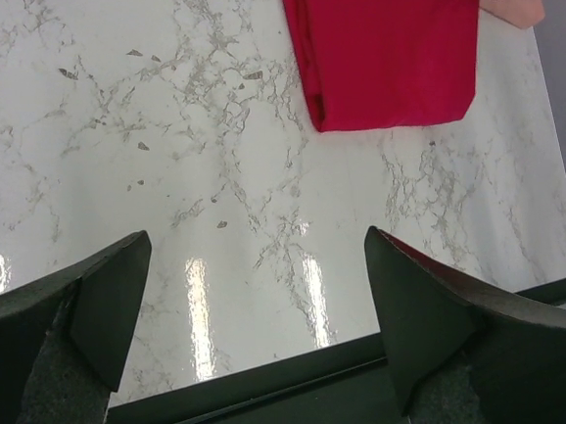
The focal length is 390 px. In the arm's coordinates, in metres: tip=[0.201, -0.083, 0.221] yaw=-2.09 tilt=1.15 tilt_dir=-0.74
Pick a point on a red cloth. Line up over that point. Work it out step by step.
Red cloth: pixel (384, 40)
Spot straight below the gripper: (149, 261)
Error right in the image ≈ 0.261 m
Error up in the image ≈ 0.273 m
Image right, in the arm's axes = (cos(yaw), sin(yaw)) = (cos(-2.09), sin(-2.09)) = (-0.496, -0.868)
Image up, in the arm's axes = (-sin(yaw), cos(yaw)) = (0.868, -0.496)
Move = error right × image right + error up × image up = 0.261 × (-0.496, -0.868) + 0.273 × (0.868, -0.496) = (0.108, -0.362) m
New position = tip + move = (0.201, -0.083) + (0.108, -0.362) = (0.309, -0.445) m
Distance to move = √(0.108² + (-0.362)²) = 0.378 m
Already lined up (within 0.02 m)? 0.378 ≥ 0.02, so no
